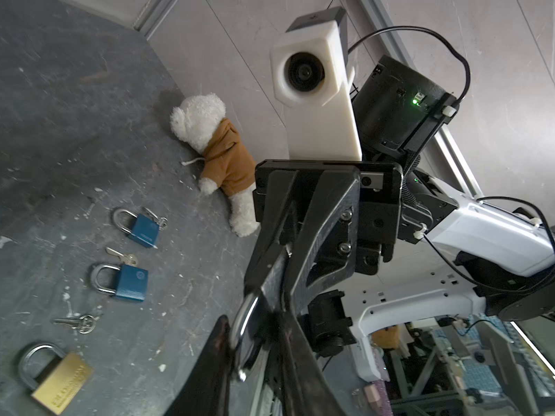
> In the real world, how long is the brass padlock at (54,393)? [cm]
Around 5cm
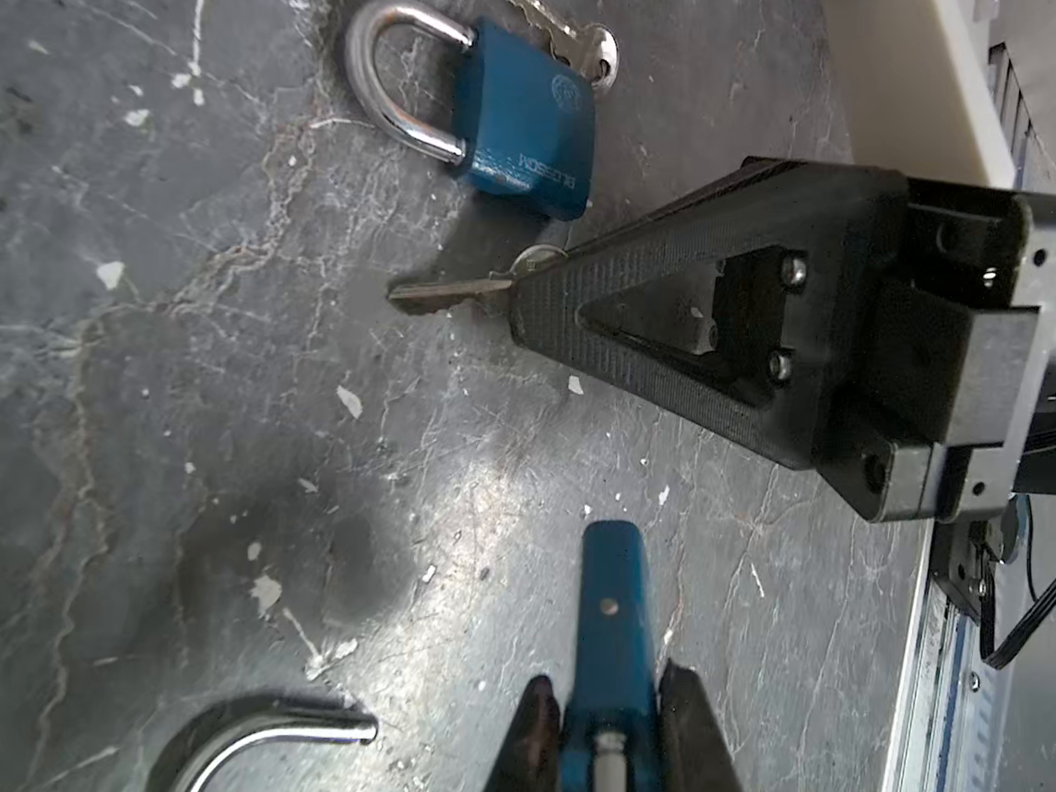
> In the real world, how long is the small blue padlock? [cm]
Around 6cm
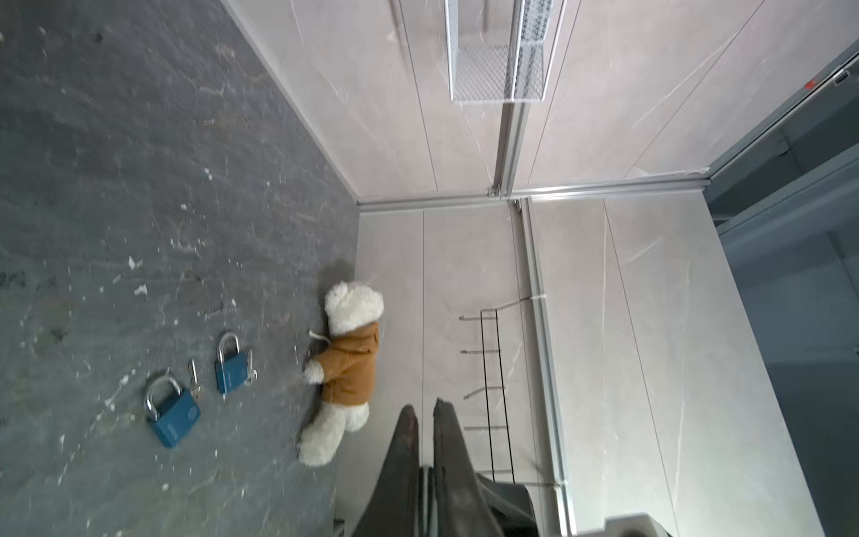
> In the real world, how long is the blue padlock at (174,416)? [cm]
Around 6cm
